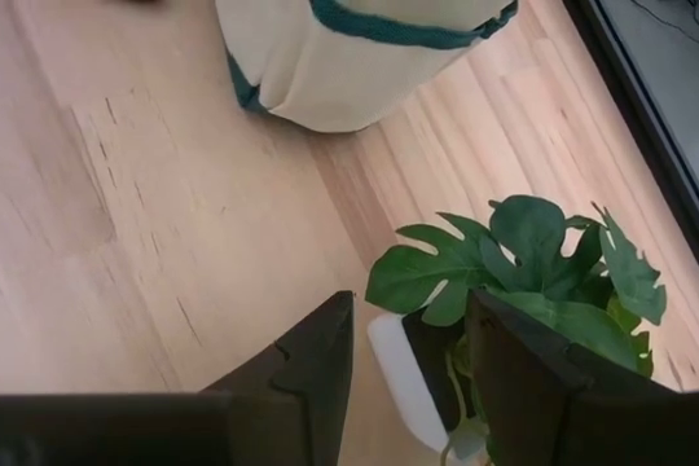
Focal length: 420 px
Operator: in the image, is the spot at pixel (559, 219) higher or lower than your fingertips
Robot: higher
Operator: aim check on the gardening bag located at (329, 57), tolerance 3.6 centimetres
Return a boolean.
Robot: false
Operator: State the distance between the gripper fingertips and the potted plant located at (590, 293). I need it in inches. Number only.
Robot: 2.9
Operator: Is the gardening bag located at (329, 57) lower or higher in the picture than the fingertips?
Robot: higher
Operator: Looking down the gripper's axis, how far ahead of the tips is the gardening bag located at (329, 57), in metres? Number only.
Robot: 0.089
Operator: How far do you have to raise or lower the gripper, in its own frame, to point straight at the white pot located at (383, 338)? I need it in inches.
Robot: down by 2.7
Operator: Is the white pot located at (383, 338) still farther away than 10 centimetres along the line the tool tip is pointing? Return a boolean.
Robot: false
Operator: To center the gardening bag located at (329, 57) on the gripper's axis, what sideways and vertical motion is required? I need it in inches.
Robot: left by 1.1 and up by 2.5
